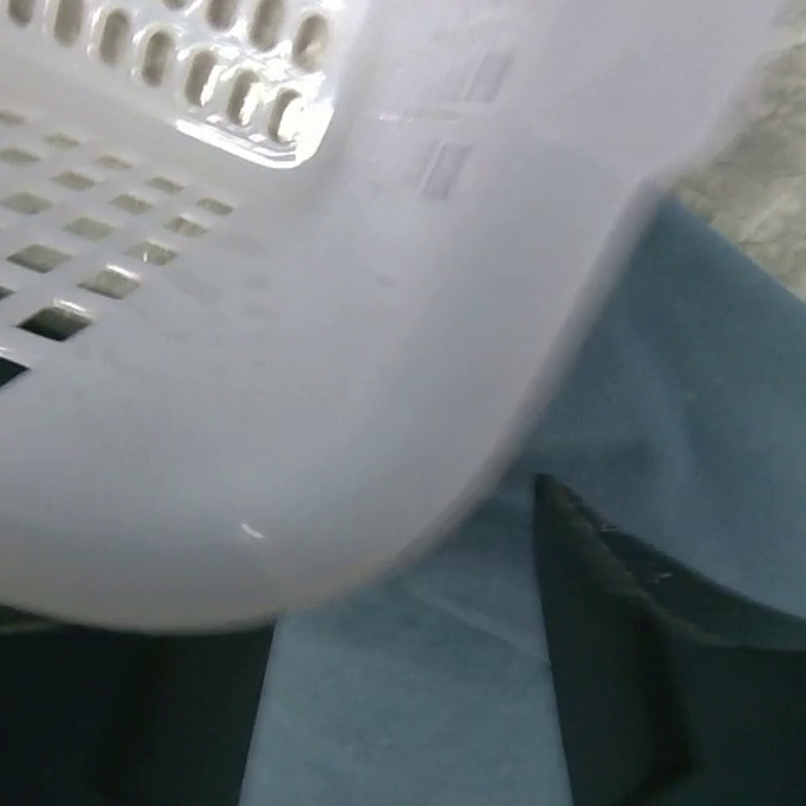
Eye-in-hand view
Am I to the right of the blue cloth @ (727, 429), meaning I should slide left?
Answer:
No
Compute the distance along the gripper's forward axis from the finger tips to the blue cloth @ (727, 429).
Answer:
Approximately 0.021 m
